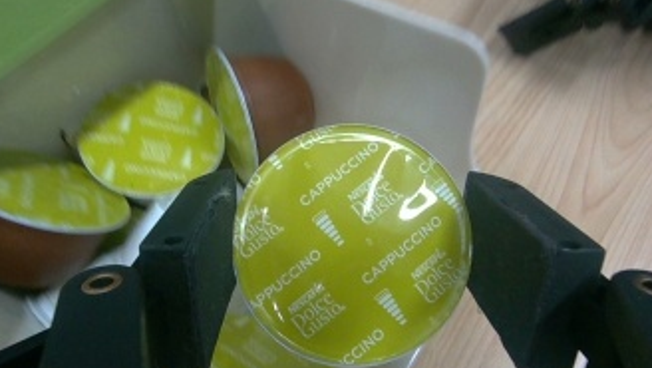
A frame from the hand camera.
the green lid at 352,231_width = 49 mm
the green lid at 352,231 camera depth = 89 mm
